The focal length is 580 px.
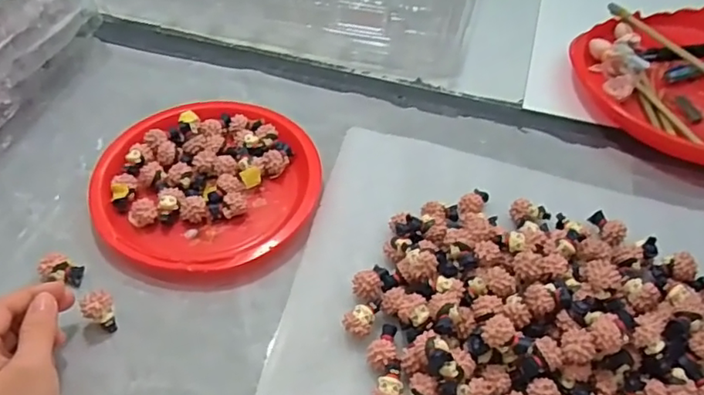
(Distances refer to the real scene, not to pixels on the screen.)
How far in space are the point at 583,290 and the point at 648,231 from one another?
12.7 centimetres

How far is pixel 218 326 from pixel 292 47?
342 millimetres

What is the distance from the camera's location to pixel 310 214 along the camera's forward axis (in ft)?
1.549

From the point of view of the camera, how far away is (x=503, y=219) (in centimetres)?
47.7

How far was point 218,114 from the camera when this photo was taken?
1.759ft

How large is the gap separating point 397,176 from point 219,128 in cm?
16.5

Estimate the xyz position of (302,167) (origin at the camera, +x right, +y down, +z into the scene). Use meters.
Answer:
(-0.042, -0.026, 0.504)

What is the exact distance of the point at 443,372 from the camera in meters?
0.372

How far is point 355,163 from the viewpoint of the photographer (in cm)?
51.6

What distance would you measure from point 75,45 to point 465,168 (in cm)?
42.4

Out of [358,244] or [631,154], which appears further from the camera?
[631,154]

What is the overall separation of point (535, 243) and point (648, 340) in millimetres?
103

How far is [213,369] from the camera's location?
39.5 centimetres

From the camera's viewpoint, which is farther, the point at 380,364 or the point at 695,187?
the point at 695,187

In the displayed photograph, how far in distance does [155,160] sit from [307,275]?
0.566 ft

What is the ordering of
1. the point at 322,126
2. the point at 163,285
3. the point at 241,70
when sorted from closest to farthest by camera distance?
1. the point at 163,285
2. the point at 322,126
3. the point at 241,70

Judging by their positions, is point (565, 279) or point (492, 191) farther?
point (492, 191)

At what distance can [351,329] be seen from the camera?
1.308 feet

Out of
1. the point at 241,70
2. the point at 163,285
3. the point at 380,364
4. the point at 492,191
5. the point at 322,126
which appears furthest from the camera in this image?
the point at 241,70

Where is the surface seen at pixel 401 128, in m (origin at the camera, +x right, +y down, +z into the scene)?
(0.047, -0.066, 0.559)

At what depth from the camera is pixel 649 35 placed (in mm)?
648

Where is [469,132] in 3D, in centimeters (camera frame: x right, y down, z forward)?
(11.3, -6.3, 56.2)

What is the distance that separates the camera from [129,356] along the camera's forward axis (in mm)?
399
